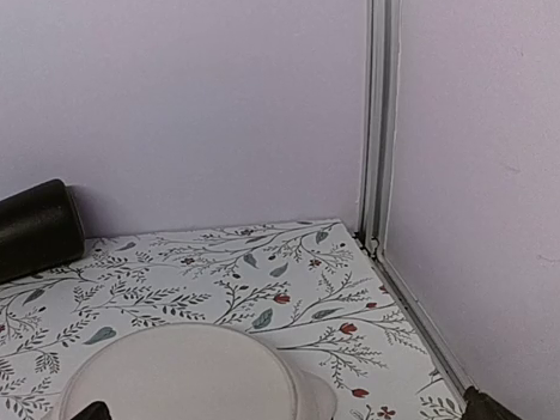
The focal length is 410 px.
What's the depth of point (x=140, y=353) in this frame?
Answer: Estimated at 27.7 centimetres.
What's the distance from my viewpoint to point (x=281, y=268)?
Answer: That's 43.5 centimetres.
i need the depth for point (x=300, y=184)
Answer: Approximately 52.9 centimetres.
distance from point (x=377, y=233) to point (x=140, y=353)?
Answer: I get 35.6 centimetres.
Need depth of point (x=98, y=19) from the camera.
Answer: Depth: 40.6 centimetres.
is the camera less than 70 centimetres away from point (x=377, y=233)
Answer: yes
